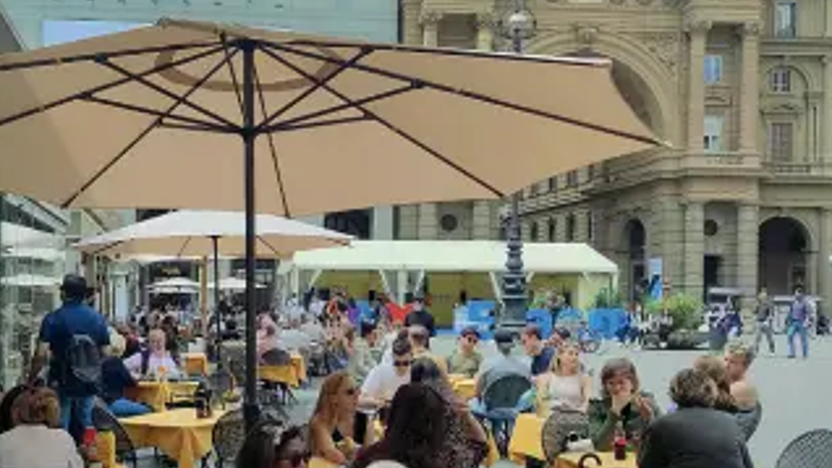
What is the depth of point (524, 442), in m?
8.02
